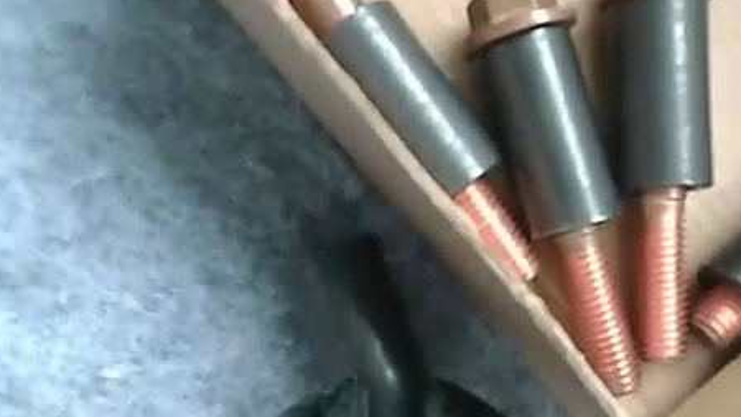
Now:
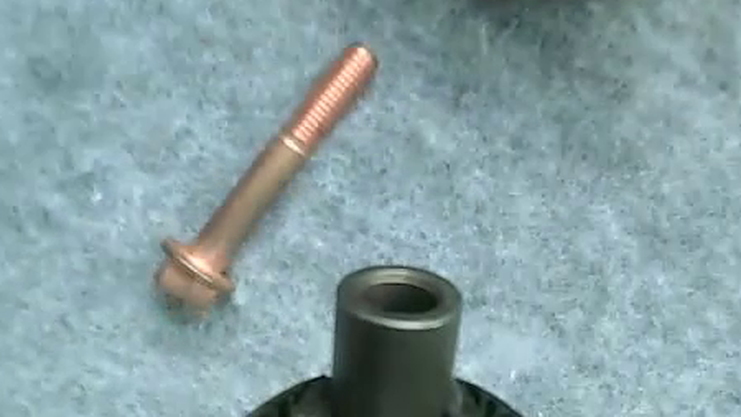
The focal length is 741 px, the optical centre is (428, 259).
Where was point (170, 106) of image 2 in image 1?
out of view
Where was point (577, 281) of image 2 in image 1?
out of view
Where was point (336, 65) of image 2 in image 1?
out of view
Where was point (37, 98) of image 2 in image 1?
out of view
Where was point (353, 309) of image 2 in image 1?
moved
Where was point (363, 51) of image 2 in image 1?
out of view
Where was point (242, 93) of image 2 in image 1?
out of view
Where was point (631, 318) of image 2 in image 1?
out of view
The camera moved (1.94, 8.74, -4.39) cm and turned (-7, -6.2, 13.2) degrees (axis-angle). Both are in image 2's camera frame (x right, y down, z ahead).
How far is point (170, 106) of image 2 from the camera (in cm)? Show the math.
Same point in image 1: out of view, so can't triangulate
Depth ≈ 18.4 cm
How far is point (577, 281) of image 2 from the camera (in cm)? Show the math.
Same point in image 1: out of view, so can't triangulate
Depth ≈ 19.0 cm
